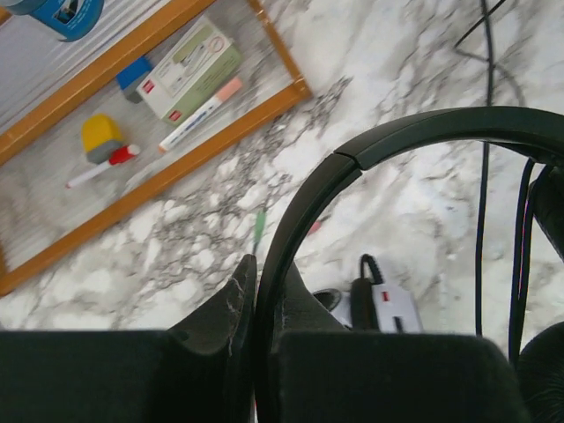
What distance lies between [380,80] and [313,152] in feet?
0.33

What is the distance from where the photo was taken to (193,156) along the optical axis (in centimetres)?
43.2

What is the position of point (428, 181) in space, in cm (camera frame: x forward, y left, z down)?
(37.2, -14.4, -2.9)

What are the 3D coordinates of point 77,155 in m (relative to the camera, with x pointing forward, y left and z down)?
(0.511, 0.273, -0.074)

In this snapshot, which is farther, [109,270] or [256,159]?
[109,270]

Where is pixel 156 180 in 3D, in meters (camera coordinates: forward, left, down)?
(0.445, 0.145, -0.036)

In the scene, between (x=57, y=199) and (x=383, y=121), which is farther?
(x=57, y=199)

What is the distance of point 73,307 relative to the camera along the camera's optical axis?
1.620ft

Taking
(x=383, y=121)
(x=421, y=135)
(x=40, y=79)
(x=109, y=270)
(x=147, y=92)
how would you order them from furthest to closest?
(x=109, y=270)
(x=147, y=92)
(x=383, y=121)
(x=40, y=79)
(x=421, y=135)

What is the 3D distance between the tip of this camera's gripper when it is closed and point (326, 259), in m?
0.25

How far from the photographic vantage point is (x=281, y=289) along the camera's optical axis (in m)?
0.10

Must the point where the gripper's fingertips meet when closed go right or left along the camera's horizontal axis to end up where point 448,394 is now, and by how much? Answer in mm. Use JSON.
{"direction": "right", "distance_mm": 18}

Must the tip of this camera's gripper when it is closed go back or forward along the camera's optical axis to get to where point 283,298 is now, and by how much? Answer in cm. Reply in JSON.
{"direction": "back", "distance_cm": 5.3}

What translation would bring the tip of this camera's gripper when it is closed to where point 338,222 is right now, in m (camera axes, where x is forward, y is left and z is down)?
(0.247, -0.064, -0.009)

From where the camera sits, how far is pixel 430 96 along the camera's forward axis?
37.8 centimetres

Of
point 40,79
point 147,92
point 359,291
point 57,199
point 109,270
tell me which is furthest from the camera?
point 57,199

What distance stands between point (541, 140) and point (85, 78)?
1.066 ft

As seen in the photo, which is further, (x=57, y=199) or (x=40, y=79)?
(x=57, y=199)

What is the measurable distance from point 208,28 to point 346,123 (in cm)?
17.7

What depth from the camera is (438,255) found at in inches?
14.27

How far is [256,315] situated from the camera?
85 millimetres

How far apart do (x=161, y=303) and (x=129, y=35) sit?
291mm

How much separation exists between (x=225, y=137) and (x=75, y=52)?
0.515 ft

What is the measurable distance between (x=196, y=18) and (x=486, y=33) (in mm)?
321

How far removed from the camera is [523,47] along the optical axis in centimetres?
35.6

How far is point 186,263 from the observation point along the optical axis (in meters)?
0.45

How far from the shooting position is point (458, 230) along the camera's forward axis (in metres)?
0.36
